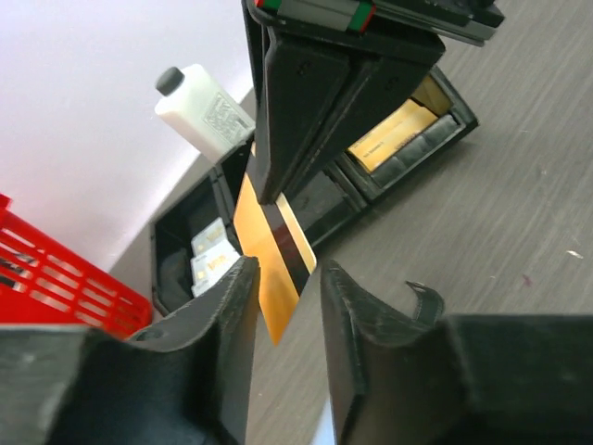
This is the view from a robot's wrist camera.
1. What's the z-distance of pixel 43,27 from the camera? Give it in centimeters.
About 52.6 centimeters from the camera.
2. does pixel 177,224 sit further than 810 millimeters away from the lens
Nope.
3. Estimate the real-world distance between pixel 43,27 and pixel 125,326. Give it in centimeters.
approx 45.0 centimeters
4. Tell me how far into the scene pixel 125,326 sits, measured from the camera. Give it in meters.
The depth is 0.454 meters.
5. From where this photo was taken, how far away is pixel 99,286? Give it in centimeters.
44.4 centimeters from the camera.
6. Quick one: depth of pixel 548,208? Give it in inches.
Pixel 548,208 sits about 10.8 inches away.
